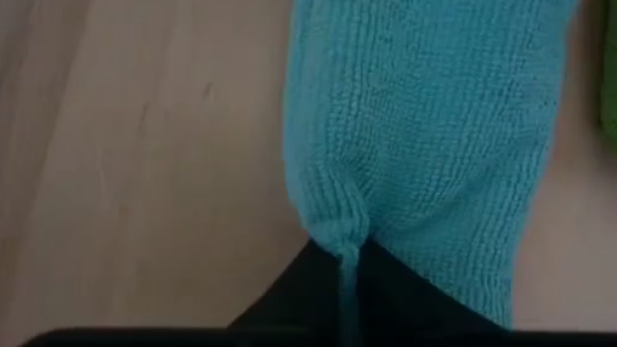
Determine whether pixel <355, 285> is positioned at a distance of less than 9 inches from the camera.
yes
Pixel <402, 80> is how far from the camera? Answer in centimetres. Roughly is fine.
Pixel <402, 80> sits about 11 centimetres away.
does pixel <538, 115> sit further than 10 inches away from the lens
no
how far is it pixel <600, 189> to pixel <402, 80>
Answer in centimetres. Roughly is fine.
Around 9 centimetres.
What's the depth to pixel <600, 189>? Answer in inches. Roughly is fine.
About 5 inches from the camera.
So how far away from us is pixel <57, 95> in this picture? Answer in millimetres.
About 87 millimetres from the camera.
